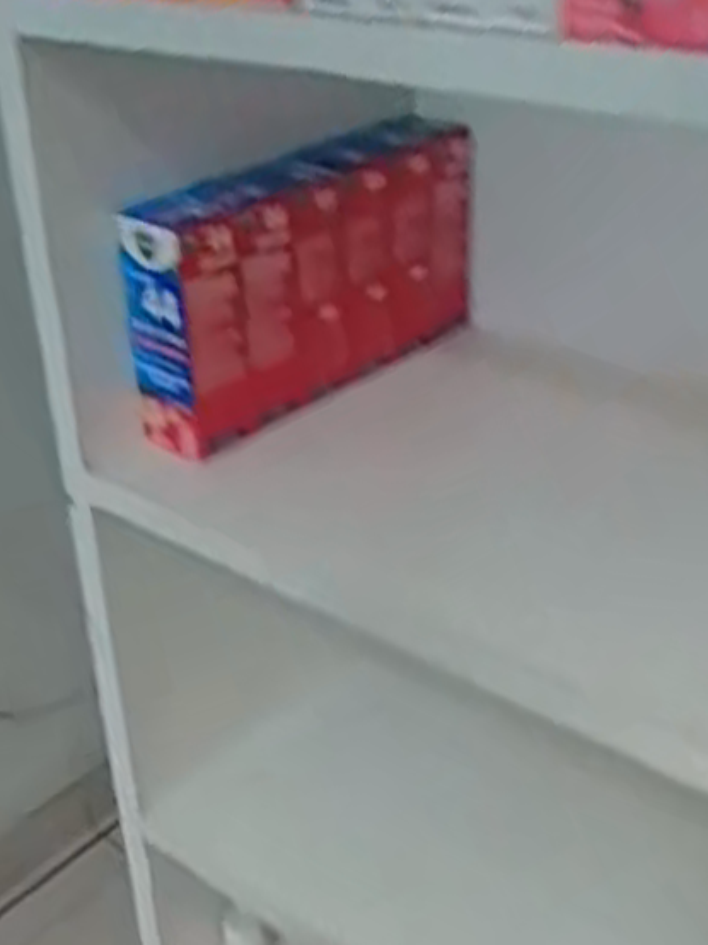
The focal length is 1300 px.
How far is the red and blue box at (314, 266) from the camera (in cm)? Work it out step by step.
Edge pixels: (128, 343), (470, 229)
Physical span ≈ 18.2 cm
Span in the image = √((470 - 128)² + (343 - 229)²) = 360 px
Distance = focal length × physical span / span in the image = 1300 × 18.2 / 360 = 65.7 cm
